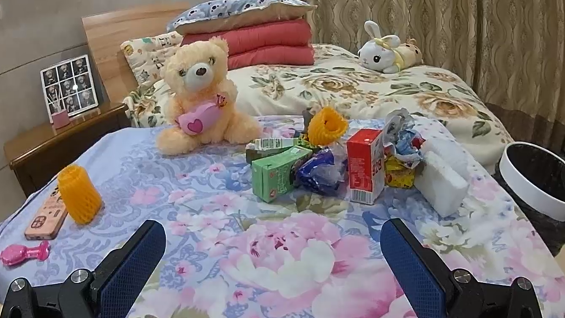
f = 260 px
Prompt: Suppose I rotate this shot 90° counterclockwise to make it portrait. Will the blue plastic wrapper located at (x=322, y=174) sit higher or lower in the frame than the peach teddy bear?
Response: higher

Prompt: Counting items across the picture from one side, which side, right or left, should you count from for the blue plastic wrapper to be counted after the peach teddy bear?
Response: left

